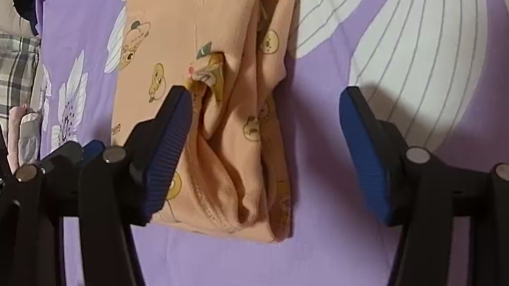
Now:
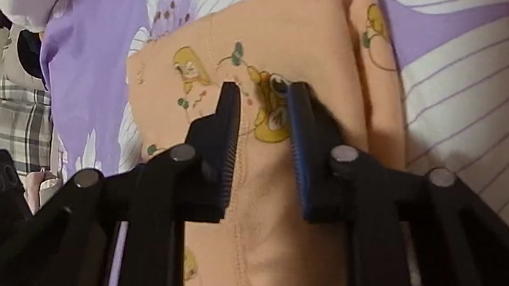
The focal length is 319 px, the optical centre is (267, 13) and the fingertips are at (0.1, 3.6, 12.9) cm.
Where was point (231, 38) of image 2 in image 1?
out of view
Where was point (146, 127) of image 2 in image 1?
[136, 8]
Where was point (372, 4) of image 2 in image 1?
out of view
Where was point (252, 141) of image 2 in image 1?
out of view
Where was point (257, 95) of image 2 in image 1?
out of view
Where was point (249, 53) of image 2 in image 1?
out of view
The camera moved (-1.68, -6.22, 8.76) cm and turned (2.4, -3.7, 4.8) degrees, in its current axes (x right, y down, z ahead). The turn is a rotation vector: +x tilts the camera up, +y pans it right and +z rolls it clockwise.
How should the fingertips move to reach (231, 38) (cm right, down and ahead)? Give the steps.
Same point in image 1: out of view, so can't triangulate
Estimated depth ≈ 13.6 cm
Right of the camera = (x - centre x) · depth / focal length = (231 - 267) · 13.6 / 319 = -1.5 cm
Down from the camera = (y - centre y) · depth / focal length = (38 - 13) · 13.6 / 319 = 1.1 cm
From the fingertips = (right, down, depth) - fingertips = (-1.5, 1.1, 13.6) - (0.1, 3.6, 12.9) = (-1.6, -2.5, 0.7) cm
Between the fingers? no
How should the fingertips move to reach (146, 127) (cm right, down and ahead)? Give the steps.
Same point in image 1: (136, 8)
Lens distortion: too large to triangulate
Estimated depth ≈ 20.0 cm
Right of the camera ≈ -8.4 cm
Down from the camera ≈ 7.9 cm
From the fingertips = (right, down, depth) - fingertips = (-8.4, 7.9, 20.0) - (0.1, 3.6, 12.9) = (-8.5, 4.3, 7.1) cm
Between the fingers? no
